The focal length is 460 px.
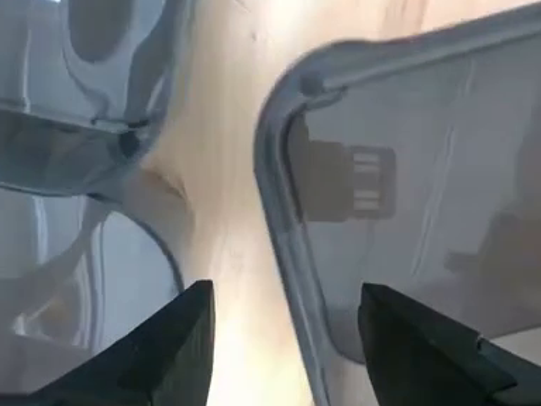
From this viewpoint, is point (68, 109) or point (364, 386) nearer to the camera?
point (68, 109)

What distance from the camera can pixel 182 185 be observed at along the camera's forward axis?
186mm

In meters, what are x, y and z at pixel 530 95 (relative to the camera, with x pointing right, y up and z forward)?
(0.103, 0.043, 0.188)

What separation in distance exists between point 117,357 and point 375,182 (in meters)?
0.145

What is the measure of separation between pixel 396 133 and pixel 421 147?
0.012m

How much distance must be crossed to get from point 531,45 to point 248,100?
0.112 metres

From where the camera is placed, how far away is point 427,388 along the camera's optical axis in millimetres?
75

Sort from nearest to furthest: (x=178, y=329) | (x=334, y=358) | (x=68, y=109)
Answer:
1. (x=178, y=329)
2. (x=68, y=109)
3. (x=334, y=358)

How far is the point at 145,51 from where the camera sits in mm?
174

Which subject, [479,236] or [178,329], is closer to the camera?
[178,329]

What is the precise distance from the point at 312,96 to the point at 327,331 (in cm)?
10.3

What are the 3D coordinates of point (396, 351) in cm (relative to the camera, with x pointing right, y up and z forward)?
(2.4, -2.8, 8.7)

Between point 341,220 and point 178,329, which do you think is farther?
point 341,220

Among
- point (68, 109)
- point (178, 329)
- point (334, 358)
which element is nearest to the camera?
point (178, 329)

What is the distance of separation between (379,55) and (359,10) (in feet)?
0.060

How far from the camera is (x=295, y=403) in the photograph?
0.214 metres

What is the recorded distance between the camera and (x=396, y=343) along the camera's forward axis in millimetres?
87

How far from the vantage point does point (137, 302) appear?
0.644 ft

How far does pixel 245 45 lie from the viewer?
17.6 cm

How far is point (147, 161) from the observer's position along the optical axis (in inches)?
7.21

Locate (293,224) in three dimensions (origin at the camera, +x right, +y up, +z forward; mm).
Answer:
(9, -9, 193)

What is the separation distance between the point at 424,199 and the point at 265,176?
0.222ft

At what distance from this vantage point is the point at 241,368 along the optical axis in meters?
0.207
